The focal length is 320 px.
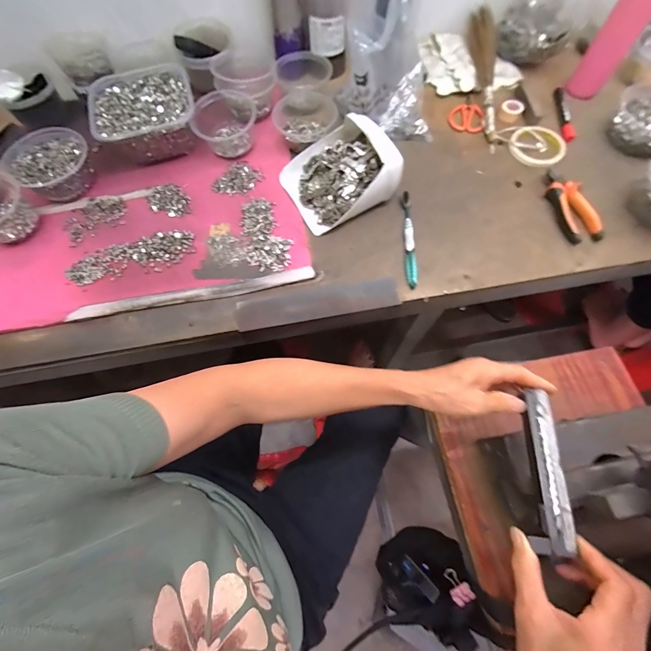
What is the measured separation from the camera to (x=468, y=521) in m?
0.420

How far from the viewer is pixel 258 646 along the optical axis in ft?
0.826

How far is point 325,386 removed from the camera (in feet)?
1.144

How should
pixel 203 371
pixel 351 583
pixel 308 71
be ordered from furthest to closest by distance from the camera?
pixel 351 583, pixel 308 71, pixel 203 371

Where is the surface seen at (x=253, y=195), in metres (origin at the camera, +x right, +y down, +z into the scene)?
(-0.126, -0.228, 0.558)

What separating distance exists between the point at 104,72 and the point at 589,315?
1.421 m

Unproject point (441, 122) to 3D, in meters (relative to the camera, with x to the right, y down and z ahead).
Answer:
(0.231, -0.406, 0.633)

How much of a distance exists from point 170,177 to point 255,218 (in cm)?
19.2

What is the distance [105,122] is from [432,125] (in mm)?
591

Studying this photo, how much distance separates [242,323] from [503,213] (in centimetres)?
47.8

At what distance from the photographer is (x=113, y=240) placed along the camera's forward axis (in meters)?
0.528

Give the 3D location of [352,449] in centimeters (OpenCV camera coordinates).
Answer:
(4.7, 21.7, 55.7)

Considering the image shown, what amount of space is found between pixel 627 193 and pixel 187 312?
76.3 centimetres

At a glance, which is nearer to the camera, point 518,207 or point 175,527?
point 175,527

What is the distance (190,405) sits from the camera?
1.026 ft

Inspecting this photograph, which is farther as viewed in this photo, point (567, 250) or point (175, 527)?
point (567, 250)

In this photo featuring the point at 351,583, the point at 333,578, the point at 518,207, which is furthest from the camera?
the point at 351,583

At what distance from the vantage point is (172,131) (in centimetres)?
54.3

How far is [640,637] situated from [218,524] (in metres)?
0.339

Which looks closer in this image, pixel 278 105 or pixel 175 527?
pixel 175 527

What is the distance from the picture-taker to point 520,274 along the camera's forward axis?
502 millimetres

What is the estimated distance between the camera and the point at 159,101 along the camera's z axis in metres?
0.564

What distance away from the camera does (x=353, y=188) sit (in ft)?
1.726
